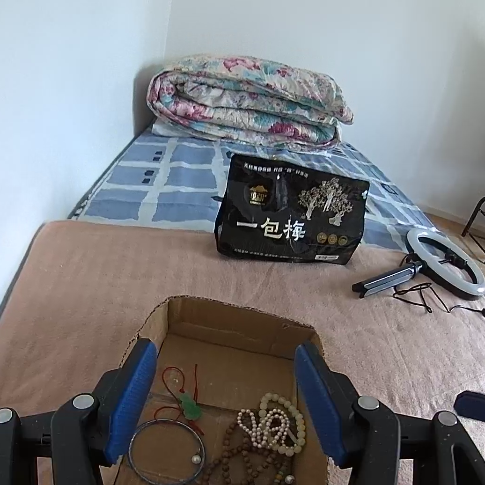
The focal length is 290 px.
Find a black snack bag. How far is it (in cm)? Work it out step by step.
Pixel: (293, 213)
Edges: (283, 261), (300, 166)
Span in the image = sqrt((300 - 283)^2 + (261 - 166)^2) = 97 px
Actual span ≈ 14.7 cm
Distance = focal length * actual span / span in the image = 290 * 14.7 / 97 = 43.9 cm
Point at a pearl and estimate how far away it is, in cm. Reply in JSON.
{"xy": [196, 459], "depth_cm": 21.9}
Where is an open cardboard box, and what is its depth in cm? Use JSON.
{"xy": [236, 320], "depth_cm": 29.9}
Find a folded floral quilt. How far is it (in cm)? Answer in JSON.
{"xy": [246, 101], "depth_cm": 86.9}
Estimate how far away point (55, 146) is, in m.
0.412
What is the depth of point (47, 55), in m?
0.287
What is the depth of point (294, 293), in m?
0.409
